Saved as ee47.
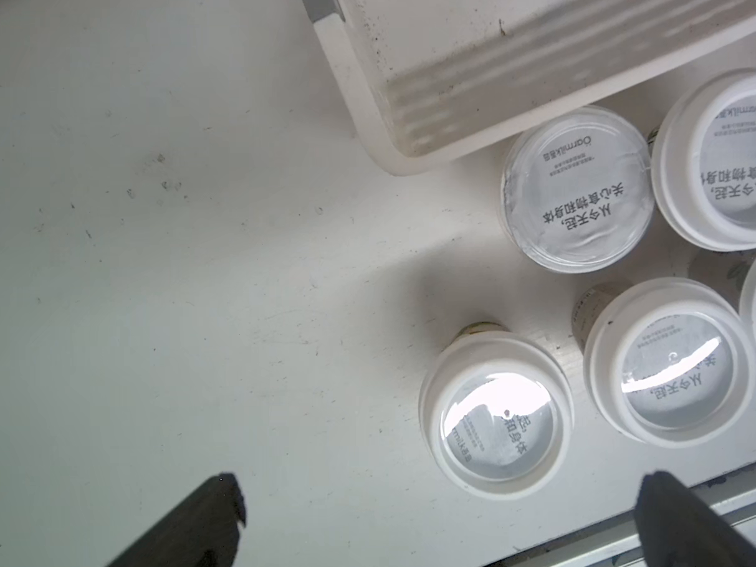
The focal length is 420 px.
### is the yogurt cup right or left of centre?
right

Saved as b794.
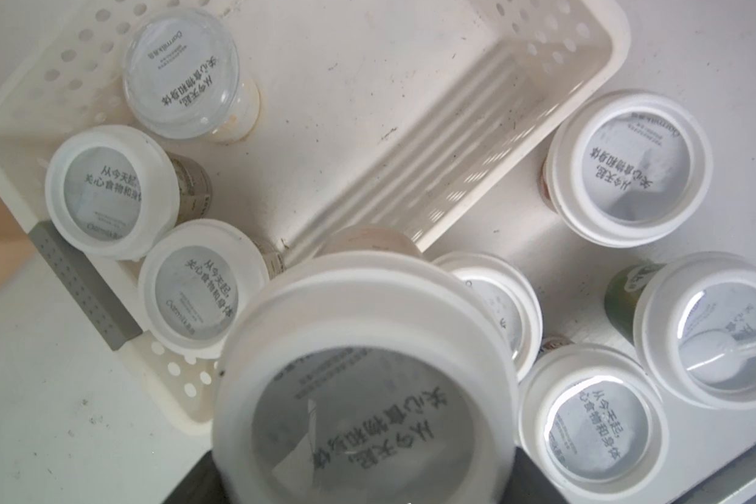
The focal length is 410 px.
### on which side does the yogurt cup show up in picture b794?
left

